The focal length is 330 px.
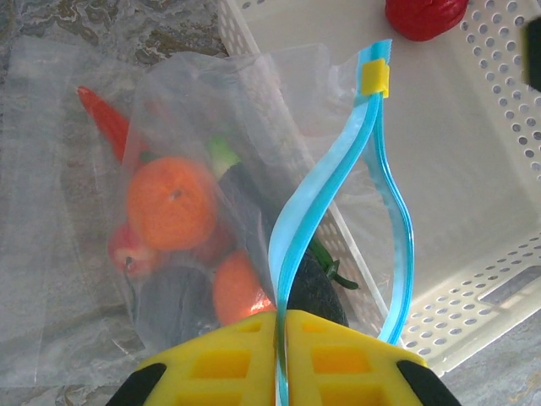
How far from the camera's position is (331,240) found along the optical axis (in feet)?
0.796

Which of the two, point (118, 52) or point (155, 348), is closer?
point (155, 348)

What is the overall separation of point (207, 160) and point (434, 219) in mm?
226

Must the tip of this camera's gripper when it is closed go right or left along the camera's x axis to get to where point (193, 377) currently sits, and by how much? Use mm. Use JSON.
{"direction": "left", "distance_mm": 16}

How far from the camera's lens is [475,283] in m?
0.296

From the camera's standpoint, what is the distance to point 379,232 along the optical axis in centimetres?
31.3

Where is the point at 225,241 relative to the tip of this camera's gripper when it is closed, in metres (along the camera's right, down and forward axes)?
(-0.038, -0.007, 0.151)

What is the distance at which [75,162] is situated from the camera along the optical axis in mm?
270

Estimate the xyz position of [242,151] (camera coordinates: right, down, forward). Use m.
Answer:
(-0.027, -0.043, 0.277)

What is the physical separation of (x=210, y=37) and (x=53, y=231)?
0.707ft

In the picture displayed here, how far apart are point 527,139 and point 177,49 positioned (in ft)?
1.168

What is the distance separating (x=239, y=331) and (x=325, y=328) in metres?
0.020

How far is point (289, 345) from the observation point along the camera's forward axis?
70mm

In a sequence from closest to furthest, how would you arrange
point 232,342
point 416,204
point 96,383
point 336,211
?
1. point 232,342
2. point 336,211
3. point 96,383
4. point 416,204

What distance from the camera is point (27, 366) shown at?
0.246 meters

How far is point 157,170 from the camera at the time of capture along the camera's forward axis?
225 millimetres

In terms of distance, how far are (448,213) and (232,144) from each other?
225 mm

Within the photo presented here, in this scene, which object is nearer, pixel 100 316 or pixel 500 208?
pixel 100 316

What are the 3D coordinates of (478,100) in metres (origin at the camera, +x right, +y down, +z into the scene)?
(0.219, -0.111, 0.354)

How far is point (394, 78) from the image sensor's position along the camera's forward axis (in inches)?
13.23

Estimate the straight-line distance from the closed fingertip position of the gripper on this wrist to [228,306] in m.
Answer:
0.142

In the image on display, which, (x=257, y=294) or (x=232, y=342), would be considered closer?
(x=232, y=342)

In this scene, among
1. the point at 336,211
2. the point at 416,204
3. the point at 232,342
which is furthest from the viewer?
the point at 416,204

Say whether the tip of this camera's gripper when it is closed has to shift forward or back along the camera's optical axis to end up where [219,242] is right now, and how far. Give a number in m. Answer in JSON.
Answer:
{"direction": "forward", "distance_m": 0.149}

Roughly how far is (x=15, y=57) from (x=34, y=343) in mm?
231

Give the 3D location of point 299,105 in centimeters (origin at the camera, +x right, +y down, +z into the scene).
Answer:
(2.3, -9.2, 31.1)

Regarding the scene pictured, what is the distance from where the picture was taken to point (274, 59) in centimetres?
30.9
